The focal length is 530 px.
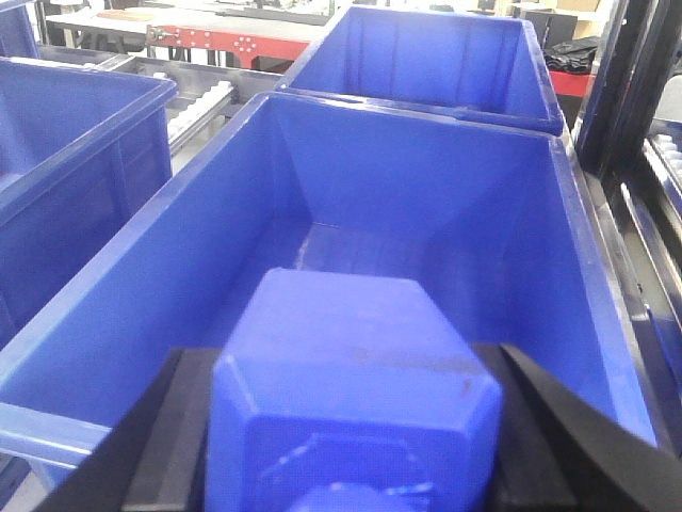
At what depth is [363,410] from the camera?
0.067m

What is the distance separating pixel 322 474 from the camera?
68 mm

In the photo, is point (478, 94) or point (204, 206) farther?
point (478, 94)

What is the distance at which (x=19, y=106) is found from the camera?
2.366ft

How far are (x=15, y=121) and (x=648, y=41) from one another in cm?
95.5

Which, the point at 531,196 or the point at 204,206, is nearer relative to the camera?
the point at 204,206

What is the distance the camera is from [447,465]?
68mm

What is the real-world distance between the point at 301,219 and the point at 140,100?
245mm

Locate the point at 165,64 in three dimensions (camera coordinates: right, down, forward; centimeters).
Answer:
(-34.4, -34.3, 104.5)

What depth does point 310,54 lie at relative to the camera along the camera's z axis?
780 mm

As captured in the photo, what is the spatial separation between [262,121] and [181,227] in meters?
0.218

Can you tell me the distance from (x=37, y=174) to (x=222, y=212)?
0.163m

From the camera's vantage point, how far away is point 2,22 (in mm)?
850

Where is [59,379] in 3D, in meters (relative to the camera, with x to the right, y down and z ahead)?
(-0.169, 0.085, 0.319)

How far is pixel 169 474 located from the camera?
0.232 feet

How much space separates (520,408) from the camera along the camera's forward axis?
3.55 inches

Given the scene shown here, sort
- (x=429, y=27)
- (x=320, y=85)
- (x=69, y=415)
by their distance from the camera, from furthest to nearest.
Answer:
(x=429, y=27) > (x=320, y=85) > (x=69, y=415)
